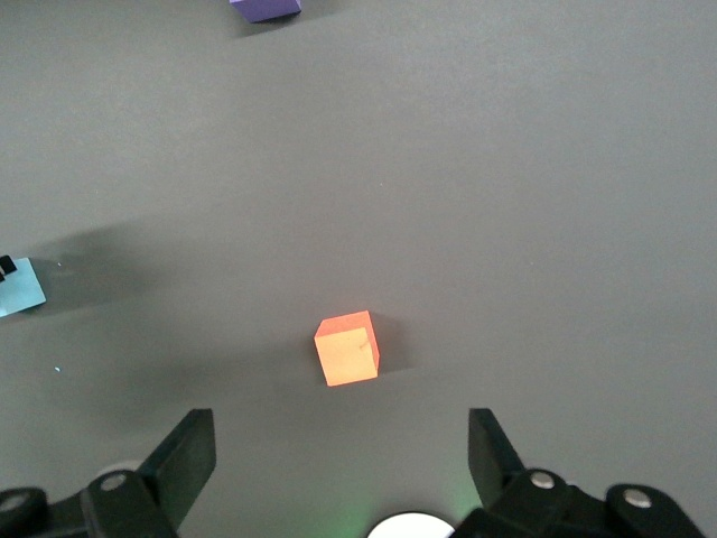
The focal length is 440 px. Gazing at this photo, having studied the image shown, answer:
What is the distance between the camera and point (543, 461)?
1.876 feet

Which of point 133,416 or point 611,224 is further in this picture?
point 133,416

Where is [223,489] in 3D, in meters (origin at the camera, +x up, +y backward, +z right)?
(-0.314, -0.618, -0.198)

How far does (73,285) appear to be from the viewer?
1.855 feet

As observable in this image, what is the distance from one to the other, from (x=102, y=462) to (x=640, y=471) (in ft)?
2.442

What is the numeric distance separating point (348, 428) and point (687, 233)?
18.78 inches

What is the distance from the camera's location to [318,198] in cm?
51.8

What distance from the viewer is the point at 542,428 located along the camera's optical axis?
1.843 ft

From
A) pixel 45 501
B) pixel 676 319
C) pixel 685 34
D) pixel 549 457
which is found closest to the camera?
pixel 45 501

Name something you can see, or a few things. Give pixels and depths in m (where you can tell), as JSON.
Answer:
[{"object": "orange block", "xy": [346, 349], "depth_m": 0.495}, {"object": "purple block", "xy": [264, 9]}]

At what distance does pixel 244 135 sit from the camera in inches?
20.00

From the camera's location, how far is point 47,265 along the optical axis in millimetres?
562

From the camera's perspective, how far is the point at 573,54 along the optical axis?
465 mm

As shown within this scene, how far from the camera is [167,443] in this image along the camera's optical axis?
0.126 m

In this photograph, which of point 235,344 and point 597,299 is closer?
point 597,299

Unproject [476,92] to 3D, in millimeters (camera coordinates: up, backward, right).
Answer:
(199, -481, 128)

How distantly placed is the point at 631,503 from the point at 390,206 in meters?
0.439

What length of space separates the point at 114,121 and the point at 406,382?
0.482 meters
